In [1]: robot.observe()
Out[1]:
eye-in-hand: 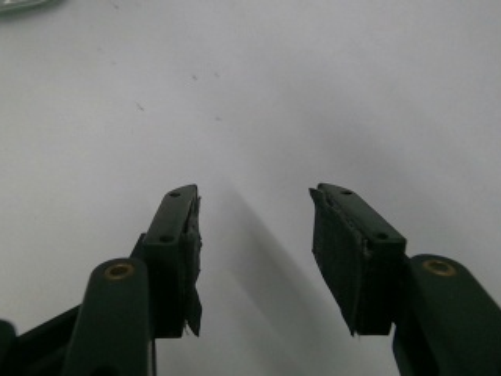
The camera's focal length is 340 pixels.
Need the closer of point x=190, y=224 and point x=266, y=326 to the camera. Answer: Point x=190, y=224.
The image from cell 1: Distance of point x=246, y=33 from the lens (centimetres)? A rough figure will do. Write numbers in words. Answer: Sixteen centimetres.
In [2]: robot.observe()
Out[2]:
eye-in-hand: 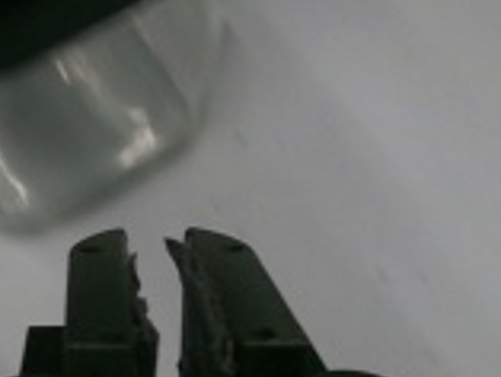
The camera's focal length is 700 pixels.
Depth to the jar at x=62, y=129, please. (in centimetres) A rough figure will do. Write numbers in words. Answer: Nineteen centimetres.
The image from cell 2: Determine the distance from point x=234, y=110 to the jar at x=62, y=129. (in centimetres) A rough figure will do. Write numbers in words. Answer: Five centimetres.
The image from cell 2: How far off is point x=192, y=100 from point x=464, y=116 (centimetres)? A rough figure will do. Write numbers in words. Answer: Eight centimetres.
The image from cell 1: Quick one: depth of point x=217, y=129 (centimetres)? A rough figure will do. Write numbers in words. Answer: Fifteen centimetres.
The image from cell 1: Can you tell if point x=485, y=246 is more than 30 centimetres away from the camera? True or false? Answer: False.
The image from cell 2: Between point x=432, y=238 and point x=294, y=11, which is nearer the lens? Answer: Point x=432, y=238.
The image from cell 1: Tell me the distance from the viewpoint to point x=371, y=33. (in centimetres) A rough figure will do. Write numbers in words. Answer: Sixteen centimetres.
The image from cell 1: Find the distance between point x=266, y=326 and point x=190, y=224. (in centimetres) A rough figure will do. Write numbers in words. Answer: Seven centimetres.
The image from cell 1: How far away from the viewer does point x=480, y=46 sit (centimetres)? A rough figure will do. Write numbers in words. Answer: Sixteen centimetres.
